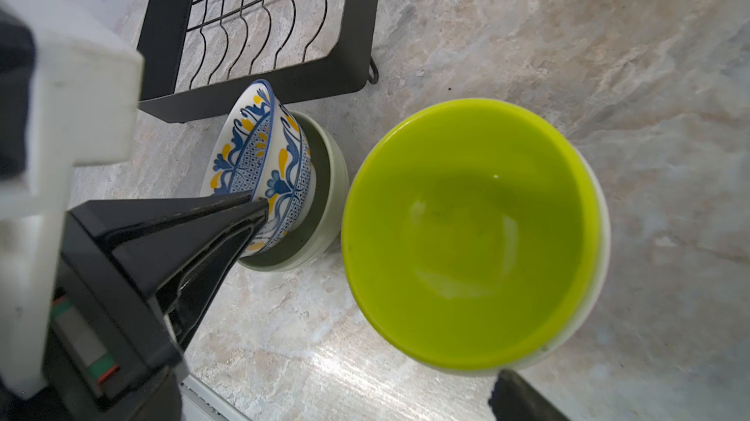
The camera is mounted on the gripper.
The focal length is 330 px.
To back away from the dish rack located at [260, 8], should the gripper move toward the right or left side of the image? right
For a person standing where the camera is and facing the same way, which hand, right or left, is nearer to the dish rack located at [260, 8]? left
